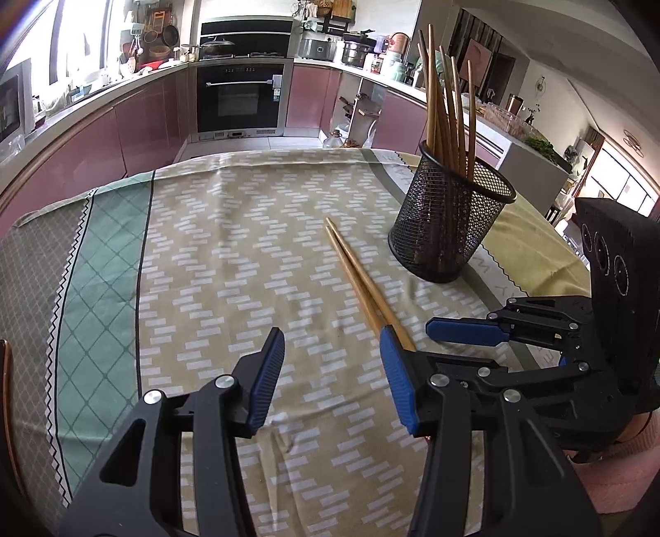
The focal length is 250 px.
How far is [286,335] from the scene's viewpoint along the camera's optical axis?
0.510 ft

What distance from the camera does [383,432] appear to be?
0.402ft

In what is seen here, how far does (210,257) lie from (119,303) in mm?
84

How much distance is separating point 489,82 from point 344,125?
310.4cm

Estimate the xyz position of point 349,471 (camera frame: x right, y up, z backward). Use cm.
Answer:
(1.0, -11.0, -10.4)

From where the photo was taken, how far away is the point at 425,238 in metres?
0.192

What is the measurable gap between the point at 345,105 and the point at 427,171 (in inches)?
75.84

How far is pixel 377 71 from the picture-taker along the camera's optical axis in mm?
1405

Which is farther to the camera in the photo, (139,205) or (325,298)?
(139,205)

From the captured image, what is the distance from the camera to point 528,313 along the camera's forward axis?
0.138 meters

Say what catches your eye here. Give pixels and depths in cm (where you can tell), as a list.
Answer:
- black mesh holder (448, 218)
- oven (241, 97): 173.7 cm

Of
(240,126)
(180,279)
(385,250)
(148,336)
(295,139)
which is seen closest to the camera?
(148,336)

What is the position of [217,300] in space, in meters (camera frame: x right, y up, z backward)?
(-0.078, -0.023, -0.160)

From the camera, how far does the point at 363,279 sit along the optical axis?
195mm

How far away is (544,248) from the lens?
0.304m

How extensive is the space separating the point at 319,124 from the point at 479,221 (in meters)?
2.438

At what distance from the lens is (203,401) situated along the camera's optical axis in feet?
0.207

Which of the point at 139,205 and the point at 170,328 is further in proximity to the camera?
the point at 139,205
